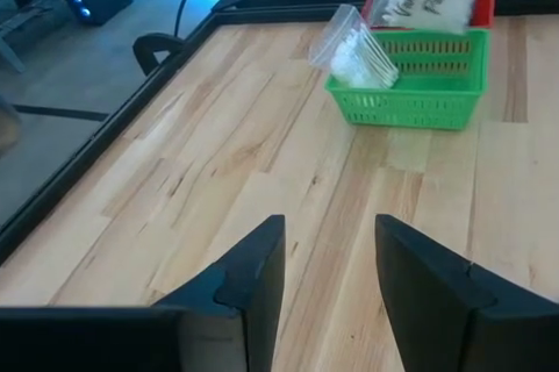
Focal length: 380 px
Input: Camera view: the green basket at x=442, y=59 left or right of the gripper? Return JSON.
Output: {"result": "right"}
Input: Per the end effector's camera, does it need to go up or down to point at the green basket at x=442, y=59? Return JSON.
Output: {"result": "up"}
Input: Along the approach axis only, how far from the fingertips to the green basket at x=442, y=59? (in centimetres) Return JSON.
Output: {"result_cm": 35.2}
